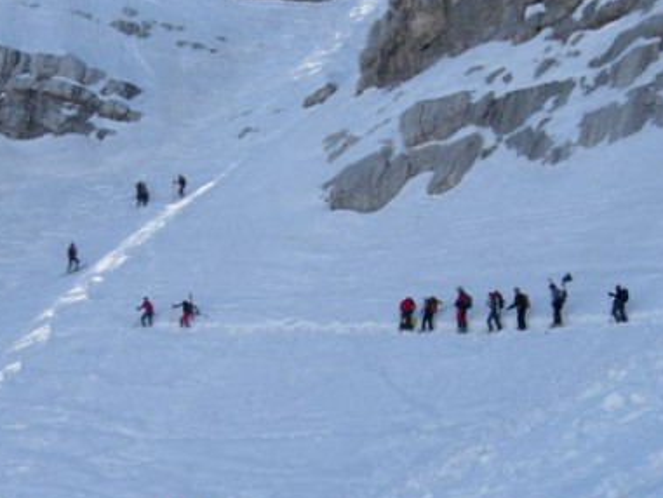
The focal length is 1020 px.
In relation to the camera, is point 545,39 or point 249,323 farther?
point 545,39

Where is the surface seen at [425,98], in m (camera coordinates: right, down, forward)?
(3.38, -5.44, 37.49)

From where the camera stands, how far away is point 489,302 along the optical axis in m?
23.6

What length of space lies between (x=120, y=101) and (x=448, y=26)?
934 inches

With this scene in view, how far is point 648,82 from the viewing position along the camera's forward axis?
30857 millimetres

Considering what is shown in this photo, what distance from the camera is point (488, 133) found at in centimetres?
3423

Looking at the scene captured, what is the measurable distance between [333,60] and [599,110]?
30.7 metres

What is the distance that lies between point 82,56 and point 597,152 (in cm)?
4000

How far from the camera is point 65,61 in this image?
6066cm

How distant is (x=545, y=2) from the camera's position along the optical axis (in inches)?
1531

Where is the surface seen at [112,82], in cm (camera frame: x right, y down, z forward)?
(-1307, -990, 6037)

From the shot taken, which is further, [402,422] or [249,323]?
[249,323]

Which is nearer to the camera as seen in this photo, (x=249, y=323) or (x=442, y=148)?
(x=249, y=323)

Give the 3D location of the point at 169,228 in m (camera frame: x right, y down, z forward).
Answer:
(-6.35, -0.79, 39.60)

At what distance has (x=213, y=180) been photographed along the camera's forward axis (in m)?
45.5

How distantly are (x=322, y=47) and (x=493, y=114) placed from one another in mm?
31480

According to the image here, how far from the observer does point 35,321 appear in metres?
32.2

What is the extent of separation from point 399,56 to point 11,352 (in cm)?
2236

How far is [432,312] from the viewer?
970 inches

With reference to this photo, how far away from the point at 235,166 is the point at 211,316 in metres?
17.9

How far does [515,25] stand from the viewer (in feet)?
130

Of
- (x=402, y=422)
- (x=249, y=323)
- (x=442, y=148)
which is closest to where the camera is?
(x=402, y=422)

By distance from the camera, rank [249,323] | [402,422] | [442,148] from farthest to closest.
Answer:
[442,148] > [249,323] > [402,422]
